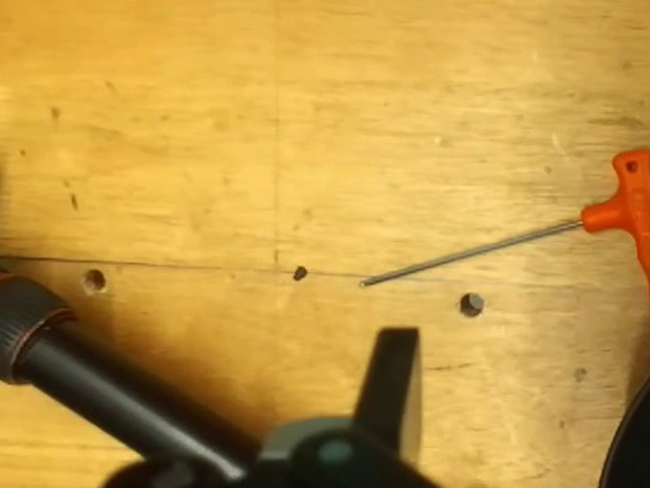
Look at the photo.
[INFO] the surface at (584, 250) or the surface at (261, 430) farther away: surface at (261, 430)
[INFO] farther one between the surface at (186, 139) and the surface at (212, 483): surface at (186, 139)
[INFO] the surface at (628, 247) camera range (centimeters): 32.3
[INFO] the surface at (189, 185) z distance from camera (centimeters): 38.4
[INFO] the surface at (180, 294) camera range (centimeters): 39.0
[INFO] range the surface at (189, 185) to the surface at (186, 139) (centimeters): 1.8
